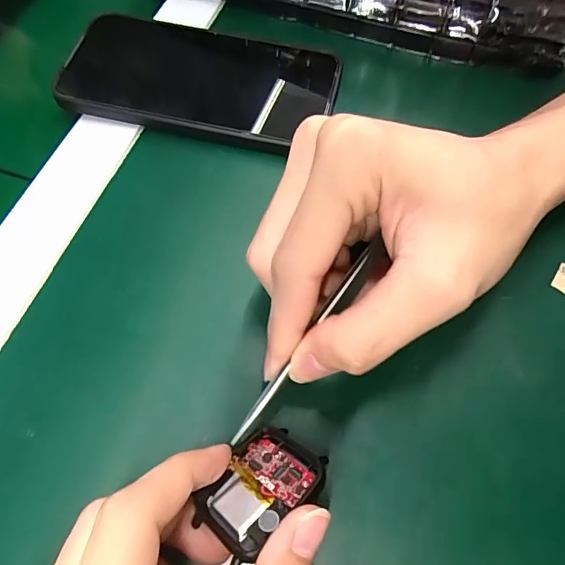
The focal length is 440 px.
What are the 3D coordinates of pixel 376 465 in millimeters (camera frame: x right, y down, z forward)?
(40, 78, 189)

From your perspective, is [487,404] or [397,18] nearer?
[487,404]

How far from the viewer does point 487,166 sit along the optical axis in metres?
0.16

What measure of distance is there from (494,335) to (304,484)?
10.8 cm

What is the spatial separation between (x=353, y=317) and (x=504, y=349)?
91 mm

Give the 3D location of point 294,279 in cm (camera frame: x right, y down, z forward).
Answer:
(0.4, -0.1, 15.9)

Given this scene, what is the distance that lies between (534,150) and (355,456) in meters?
0.15

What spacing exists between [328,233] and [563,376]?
130 millimetres

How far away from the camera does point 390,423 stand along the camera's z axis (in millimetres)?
195

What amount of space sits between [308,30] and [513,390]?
0.26 meters

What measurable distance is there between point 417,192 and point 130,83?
0.20m

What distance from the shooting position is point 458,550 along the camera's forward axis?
171mm

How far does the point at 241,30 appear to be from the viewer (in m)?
0.31

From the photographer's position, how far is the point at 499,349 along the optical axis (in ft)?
0.65

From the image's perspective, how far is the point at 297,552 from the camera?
0.14 meters

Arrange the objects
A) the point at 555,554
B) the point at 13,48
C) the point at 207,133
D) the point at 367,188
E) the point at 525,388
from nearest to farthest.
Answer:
1. the point at 367,188
2. the point at 555,554
3. the point at 525,388
4. the point at 207,133
5. the point at 13,48

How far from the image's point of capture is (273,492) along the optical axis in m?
0.17

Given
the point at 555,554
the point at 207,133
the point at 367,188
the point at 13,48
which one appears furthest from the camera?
the point at 13,48

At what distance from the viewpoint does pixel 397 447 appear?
191 mm

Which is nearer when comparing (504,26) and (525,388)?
(525,388)

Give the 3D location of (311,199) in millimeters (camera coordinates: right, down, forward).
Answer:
(10, -29, 152)

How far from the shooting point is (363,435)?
19.4 centimetres

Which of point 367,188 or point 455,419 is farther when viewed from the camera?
point 455,419
